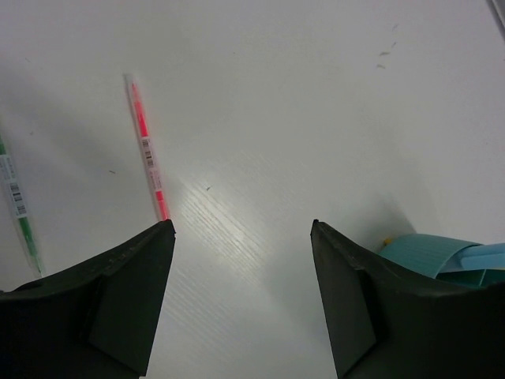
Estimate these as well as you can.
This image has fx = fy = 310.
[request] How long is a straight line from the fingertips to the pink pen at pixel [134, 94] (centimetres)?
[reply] 17.8 cm
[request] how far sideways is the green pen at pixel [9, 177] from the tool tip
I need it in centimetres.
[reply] 17.4 cm left
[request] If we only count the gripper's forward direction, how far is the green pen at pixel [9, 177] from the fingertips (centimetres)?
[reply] 7.3 cm
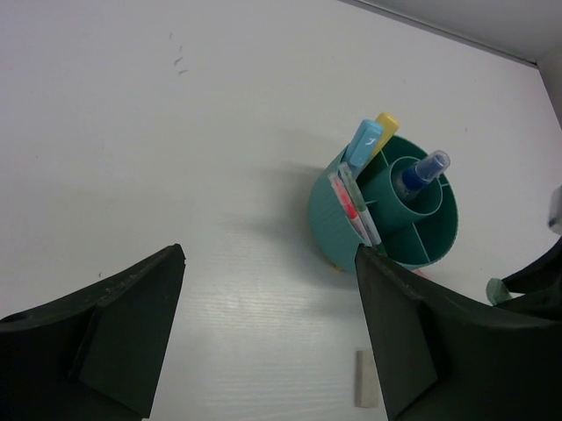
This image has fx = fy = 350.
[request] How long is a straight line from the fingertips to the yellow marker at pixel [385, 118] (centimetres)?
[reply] 24.5 cm
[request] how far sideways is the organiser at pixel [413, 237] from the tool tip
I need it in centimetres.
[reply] 13.8 cm right
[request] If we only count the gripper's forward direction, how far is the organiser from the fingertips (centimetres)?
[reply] 12.0 cm
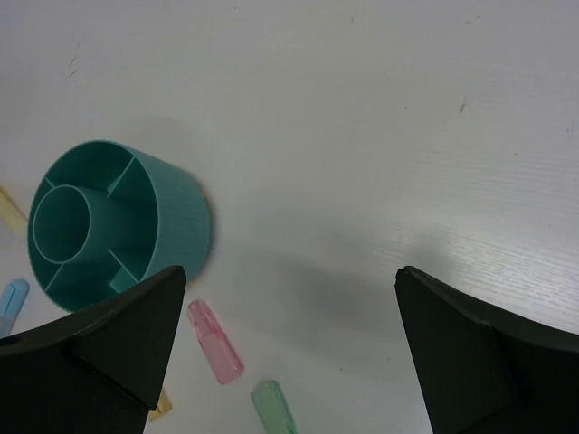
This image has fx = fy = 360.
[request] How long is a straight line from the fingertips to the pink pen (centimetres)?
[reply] 22.4 cm
